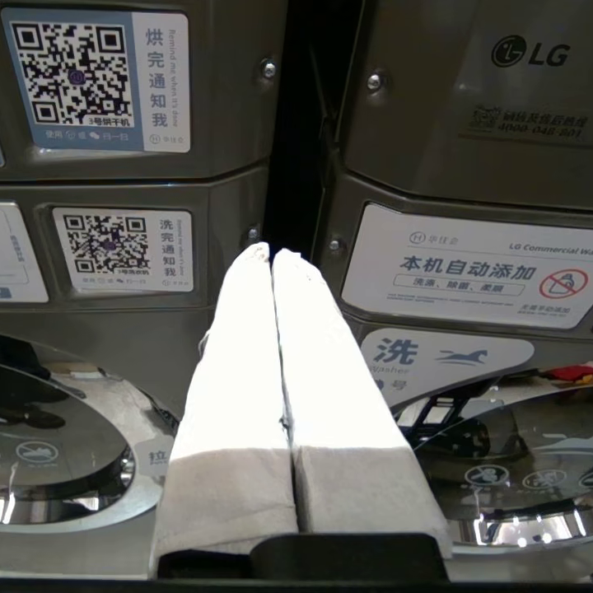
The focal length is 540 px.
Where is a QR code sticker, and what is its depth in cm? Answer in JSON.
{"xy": [72, 52], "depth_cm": 29.8}
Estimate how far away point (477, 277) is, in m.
0.409
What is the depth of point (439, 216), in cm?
37.0
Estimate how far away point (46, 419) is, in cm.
64.4
